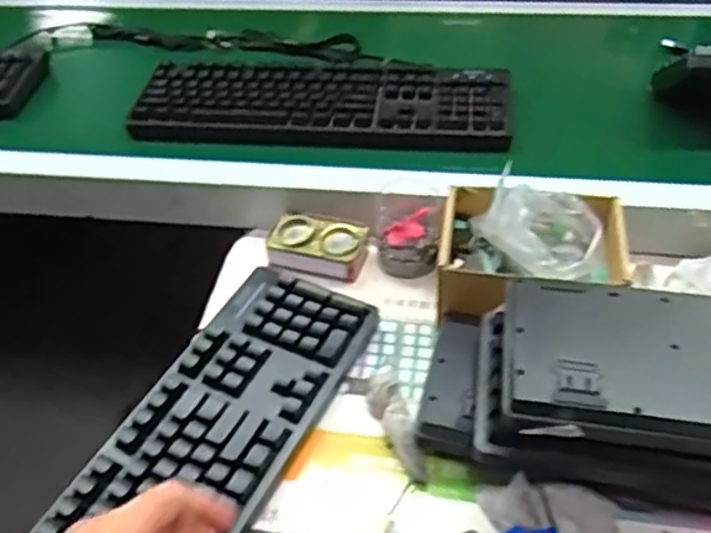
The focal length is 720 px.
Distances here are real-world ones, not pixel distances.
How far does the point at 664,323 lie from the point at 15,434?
1.62 meters

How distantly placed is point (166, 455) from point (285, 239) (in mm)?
270

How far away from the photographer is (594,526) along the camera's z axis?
20.08 inches

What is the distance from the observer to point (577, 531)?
1.651 feet

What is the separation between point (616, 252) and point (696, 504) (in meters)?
0.22

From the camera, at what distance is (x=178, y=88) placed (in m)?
0.87

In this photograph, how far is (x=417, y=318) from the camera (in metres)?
0.69

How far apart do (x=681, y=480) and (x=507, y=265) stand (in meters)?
0.25

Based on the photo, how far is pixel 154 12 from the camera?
118.1 centimetres

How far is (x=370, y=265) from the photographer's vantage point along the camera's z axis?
2.474 feet

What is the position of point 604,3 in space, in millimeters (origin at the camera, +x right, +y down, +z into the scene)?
(368, -390, 1076)

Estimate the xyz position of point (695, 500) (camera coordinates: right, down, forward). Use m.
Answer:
(0.244, 0.168, 0.523)

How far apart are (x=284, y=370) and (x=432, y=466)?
14.6 cm

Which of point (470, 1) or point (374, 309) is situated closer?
point (374, 309)

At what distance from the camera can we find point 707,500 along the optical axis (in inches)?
20.52

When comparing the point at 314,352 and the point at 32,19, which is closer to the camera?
the point at 314,352

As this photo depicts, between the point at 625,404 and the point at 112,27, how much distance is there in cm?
96.5

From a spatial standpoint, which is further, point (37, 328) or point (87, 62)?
point (37, 328)

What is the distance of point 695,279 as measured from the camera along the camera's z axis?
0.70 metres

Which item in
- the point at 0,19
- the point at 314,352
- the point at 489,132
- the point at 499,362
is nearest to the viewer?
the point at 499,362

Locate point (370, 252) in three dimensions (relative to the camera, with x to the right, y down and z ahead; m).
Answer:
(0.016, -0.015, 0.760)

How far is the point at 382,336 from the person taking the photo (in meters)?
0.68

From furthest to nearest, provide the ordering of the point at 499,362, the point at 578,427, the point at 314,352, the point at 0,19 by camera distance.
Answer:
1. the point at 0,19
2. the point at 314,352
3. the point at 499,362
4. the point at 578,427
